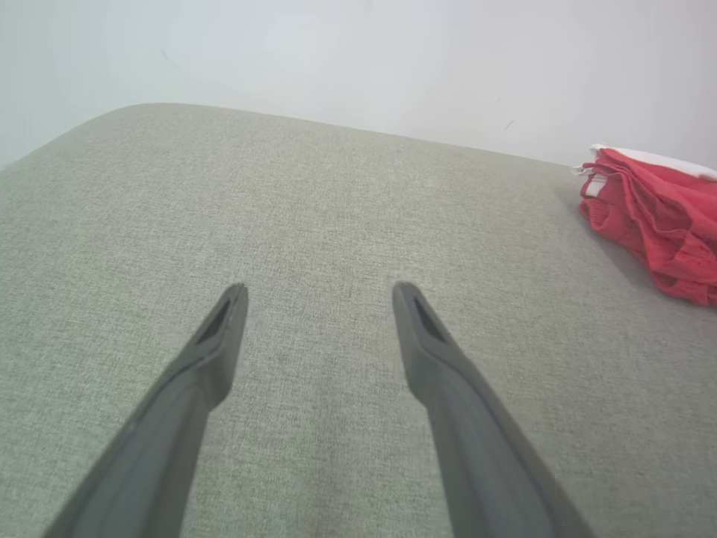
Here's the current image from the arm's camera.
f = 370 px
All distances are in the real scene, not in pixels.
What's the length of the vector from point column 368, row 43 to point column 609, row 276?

It comes to 49.3 centimetres.

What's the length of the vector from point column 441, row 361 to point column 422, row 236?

It comes to 20.2 centimetres.

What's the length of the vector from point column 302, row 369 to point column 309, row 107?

It comes to 55.7 centimetres.

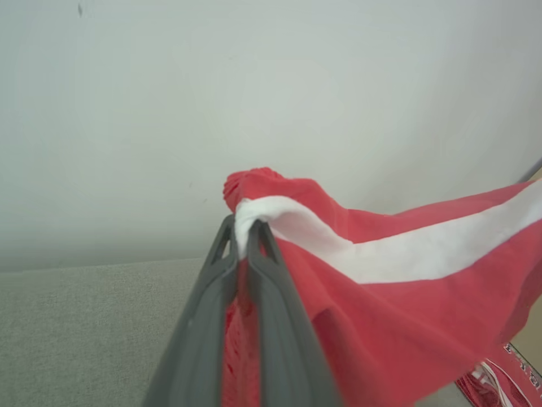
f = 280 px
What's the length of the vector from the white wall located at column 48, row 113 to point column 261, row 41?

It comes to 28.2 centimetres.

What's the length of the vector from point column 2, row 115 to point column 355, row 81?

It comes to 49.2 centimetres.

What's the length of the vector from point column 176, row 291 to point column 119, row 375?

It comes to 12.3 centimetres.

